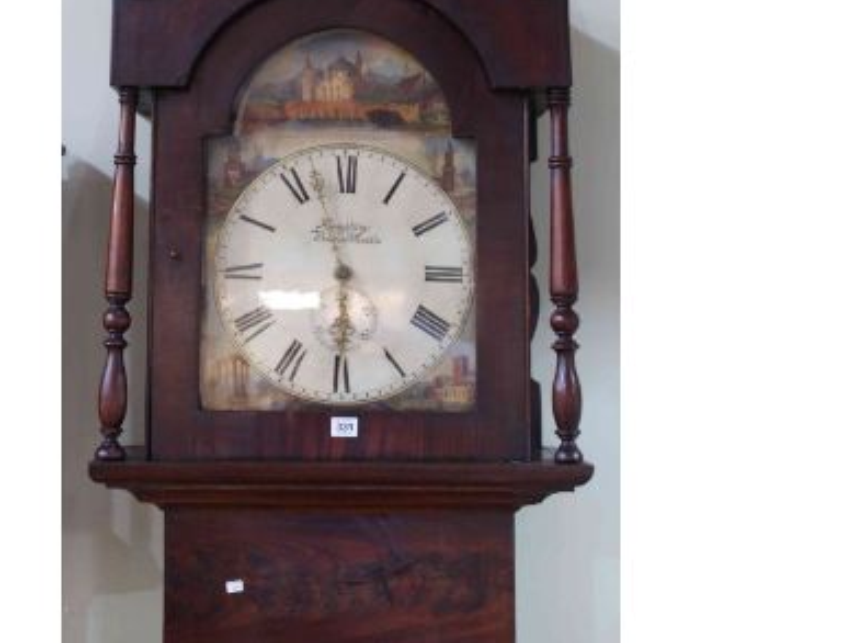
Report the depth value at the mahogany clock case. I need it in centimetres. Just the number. 235
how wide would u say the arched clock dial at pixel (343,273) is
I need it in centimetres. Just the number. 33
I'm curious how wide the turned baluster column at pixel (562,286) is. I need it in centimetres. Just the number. 3
